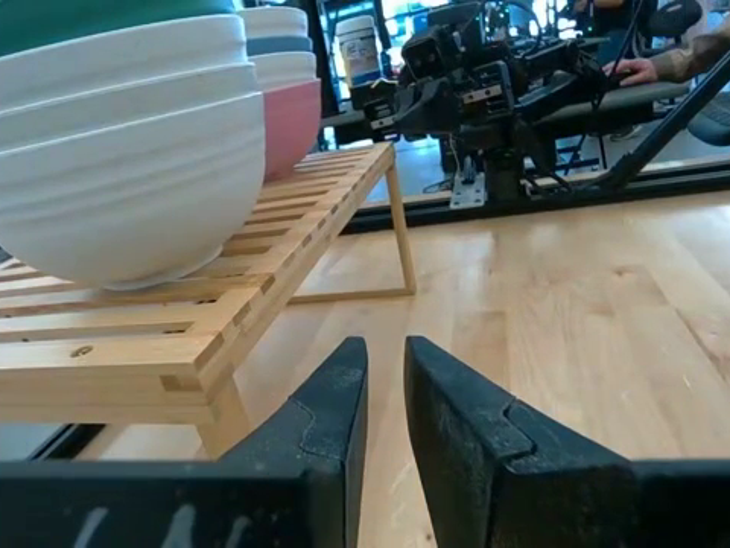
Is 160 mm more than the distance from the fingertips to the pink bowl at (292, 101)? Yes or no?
No
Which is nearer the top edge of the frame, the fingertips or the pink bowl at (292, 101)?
The pink bowl at (292, 101)
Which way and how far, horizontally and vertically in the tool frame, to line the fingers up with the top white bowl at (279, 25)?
64 mm to the left, 111 mm up
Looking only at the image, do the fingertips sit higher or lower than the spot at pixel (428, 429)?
Higher
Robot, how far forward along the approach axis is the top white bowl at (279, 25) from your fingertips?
332 mm
